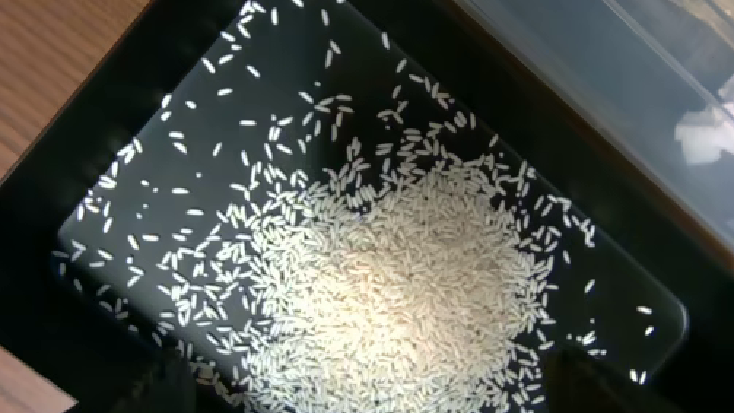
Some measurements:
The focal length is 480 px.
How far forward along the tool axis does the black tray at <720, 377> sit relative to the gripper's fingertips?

78 mm

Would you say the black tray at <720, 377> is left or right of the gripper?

right

